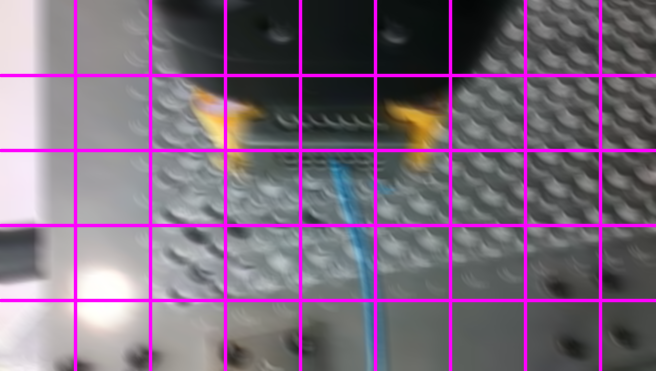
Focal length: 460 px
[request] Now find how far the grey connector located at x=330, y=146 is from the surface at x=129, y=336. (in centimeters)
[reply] 16.5
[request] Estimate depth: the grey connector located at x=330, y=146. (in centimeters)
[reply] 11.6
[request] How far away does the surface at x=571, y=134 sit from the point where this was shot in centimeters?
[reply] 27.6
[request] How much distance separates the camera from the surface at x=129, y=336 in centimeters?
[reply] 22.1
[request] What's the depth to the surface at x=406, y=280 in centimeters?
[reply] 24.3
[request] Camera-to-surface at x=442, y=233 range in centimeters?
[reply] 25.2
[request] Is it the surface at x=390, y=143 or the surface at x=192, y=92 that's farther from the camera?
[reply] surface at x=192, y=92
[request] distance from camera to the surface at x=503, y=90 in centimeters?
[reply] 27.8
